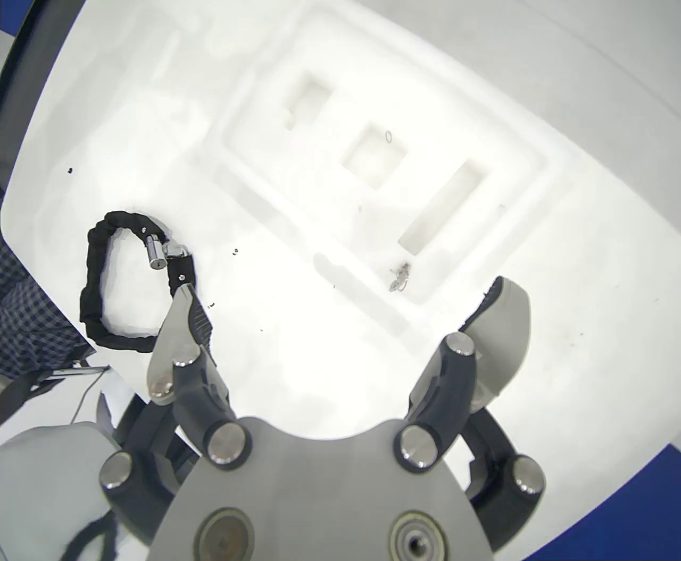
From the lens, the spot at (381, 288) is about 25.4 centimetres away.
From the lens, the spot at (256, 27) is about 28.1 centimetres away.
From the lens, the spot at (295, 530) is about 4.6 centimetres away.
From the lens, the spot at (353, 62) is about 24.1 centimetres away.
